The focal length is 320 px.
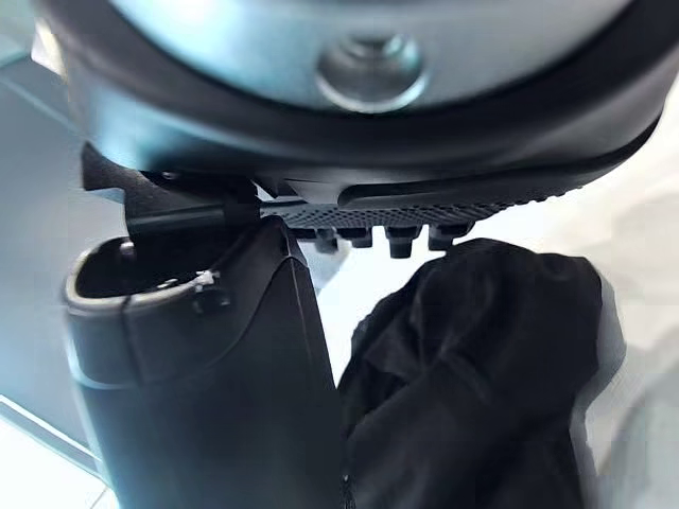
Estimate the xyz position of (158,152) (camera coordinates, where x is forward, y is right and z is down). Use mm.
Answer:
(60, -35, -20)

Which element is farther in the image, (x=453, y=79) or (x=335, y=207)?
(x=335, y=207)

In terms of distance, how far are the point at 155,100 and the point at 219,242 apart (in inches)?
0.99

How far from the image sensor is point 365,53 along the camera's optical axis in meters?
0.05

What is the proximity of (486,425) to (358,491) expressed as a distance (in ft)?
0.19

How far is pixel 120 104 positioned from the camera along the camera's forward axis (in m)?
0.05

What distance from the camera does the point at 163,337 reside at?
50 millimetres

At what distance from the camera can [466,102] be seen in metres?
0.05

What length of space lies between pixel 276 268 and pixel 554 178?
0.06 meters

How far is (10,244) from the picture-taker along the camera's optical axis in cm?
93.1

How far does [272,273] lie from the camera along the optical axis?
2.56 inches

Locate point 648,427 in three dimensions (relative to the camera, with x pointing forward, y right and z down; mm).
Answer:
(96, 93, 52)

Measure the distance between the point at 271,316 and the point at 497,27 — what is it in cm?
5.9

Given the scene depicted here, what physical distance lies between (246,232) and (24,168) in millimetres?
1327

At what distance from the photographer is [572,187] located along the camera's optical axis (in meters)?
0.07

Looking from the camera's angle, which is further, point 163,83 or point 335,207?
point 335,207

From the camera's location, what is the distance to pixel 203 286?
0.05 metres

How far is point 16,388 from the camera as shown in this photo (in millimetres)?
929

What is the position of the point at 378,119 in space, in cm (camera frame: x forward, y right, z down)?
(5.5, 0.6, -2.4)

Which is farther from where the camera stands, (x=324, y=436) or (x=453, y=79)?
(x=324, y=436)

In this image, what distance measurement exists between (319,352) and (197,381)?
0.03 meters
